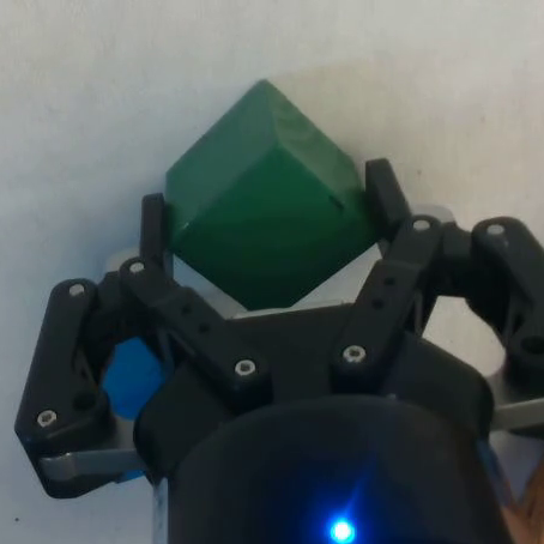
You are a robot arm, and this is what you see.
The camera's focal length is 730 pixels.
**how wide would u say the green block at (267,215) is
A rough figure will do.**
67 mm

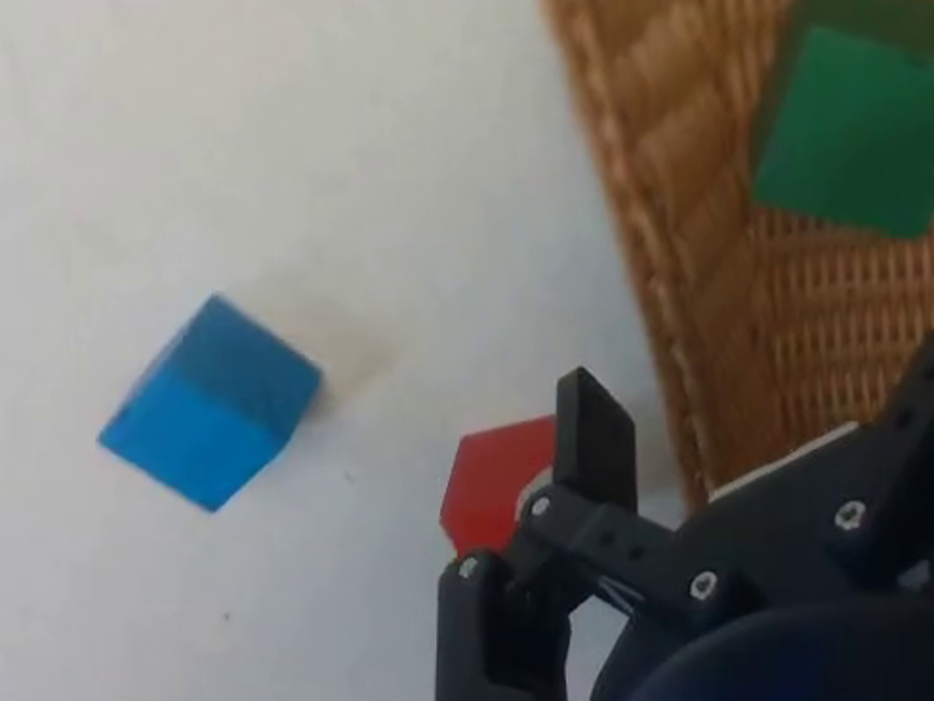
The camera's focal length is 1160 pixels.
**how wide would u say the blue block at (222,397) is
A rough figure will do.**
50 mm

